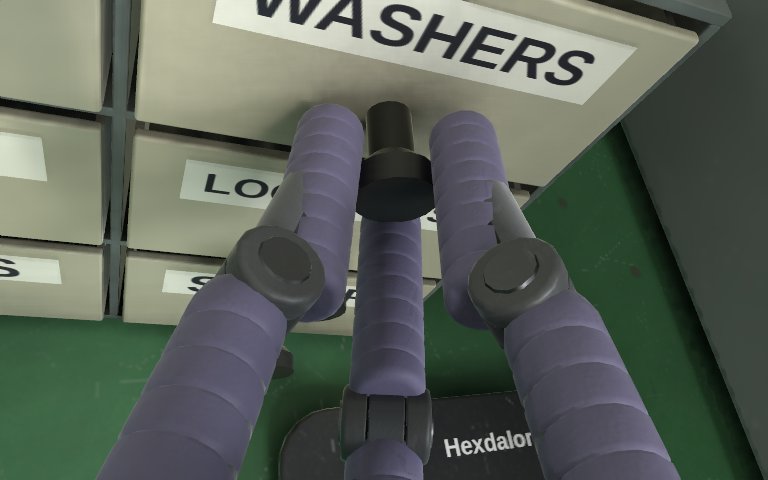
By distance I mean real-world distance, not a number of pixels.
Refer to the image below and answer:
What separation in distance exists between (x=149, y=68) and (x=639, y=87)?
0.102 m

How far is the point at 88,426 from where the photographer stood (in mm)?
222

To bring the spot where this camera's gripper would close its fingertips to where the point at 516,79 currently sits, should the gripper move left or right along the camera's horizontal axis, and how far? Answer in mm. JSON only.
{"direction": "right", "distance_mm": 25}

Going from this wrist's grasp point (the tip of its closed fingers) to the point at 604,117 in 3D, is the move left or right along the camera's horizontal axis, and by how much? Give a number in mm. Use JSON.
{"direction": "right", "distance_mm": 49}

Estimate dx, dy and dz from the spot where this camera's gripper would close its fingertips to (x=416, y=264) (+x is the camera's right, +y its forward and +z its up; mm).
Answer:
(5, 3, -14)

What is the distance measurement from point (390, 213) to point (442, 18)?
0.040 m

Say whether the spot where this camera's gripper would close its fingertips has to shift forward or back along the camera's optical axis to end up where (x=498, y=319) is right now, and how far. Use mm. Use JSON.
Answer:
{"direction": "back", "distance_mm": 42}

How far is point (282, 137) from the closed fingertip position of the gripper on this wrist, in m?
0.033

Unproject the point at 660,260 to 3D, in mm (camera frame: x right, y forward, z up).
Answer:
(159, 366, -12)

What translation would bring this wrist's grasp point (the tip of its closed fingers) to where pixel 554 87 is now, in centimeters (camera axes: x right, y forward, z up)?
(3.4, 0.6, 2.4)

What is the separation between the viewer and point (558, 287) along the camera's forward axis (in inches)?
3.38

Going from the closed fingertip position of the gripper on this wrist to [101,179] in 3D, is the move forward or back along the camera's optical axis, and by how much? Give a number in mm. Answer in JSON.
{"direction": "forward", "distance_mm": 26}

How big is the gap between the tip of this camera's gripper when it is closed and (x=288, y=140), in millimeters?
32

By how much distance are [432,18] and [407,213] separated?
0.040m

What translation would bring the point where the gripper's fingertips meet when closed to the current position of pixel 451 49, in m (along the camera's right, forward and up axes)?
(0.011, -0.006, 0.028)

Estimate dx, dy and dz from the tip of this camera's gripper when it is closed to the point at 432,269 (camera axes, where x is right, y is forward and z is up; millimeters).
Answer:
(14, 85, -19)

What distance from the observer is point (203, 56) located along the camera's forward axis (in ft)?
0.397

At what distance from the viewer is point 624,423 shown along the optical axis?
0.228ft

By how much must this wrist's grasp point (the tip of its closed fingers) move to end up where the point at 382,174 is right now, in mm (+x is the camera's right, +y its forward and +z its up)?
(-2, -6, 4)

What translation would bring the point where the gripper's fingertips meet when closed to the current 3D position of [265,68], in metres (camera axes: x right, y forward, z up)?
(-0.025, -0.005, 0.025)
